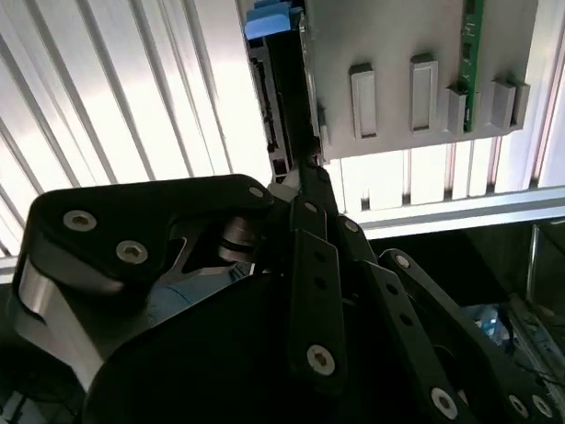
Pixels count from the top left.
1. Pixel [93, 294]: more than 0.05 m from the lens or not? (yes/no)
yes
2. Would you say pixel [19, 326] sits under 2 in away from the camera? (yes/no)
no
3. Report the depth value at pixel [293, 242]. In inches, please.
3.8 in
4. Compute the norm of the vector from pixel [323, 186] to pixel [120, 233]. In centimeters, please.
8.8 cm
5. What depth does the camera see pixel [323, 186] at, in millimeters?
147 mm
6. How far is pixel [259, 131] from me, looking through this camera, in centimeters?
32.2 cm
